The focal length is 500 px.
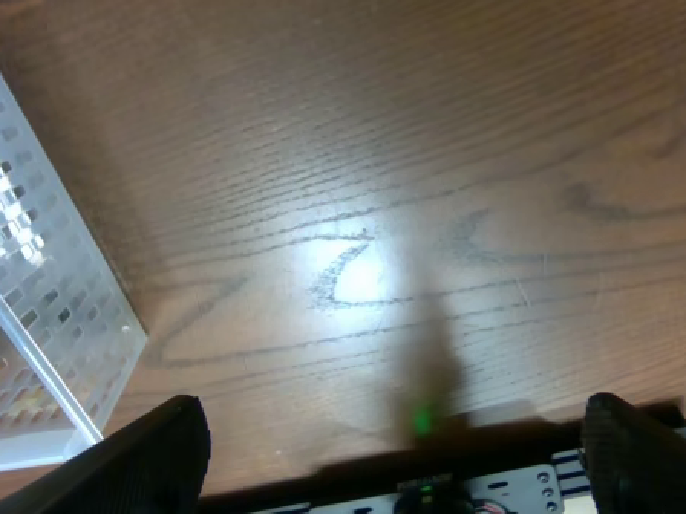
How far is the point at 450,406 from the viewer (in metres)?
0.375

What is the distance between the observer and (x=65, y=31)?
0.266 meters

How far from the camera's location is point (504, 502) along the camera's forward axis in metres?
0.377

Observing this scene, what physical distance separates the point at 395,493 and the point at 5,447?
26.7 cm

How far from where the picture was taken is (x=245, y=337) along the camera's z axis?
35.8 centimetres

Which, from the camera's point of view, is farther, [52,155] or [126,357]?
[126,357]

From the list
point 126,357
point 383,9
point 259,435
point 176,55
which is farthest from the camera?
point 259,435

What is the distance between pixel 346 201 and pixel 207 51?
10.9cm

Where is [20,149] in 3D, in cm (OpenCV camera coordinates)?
(-17.9, -6.0, 29.0)

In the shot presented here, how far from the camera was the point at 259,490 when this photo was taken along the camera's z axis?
44.3cm

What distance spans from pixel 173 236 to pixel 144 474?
0.856 ft

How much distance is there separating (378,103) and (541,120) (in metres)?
0.089

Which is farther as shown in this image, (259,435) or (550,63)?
(259,435)

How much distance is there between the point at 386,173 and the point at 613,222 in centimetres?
14.1

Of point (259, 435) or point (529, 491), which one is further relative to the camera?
point (259, 435)

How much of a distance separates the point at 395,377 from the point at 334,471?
12.0 cm

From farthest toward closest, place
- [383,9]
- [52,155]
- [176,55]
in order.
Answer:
[52,155] → [176,55] → [383,9]

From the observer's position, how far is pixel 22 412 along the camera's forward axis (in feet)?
1.146

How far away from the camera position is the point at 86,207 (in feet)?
1.042

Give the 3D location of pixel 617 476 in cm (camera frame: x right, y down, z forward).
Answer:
(4.6, 3.6, 7.9)

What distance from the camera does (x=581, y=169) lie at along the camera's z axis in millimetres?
273

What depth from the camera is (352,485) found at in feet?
1.370

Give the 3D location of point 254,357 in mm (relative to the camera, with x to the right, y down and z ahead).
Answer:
(-63, 72, 366)
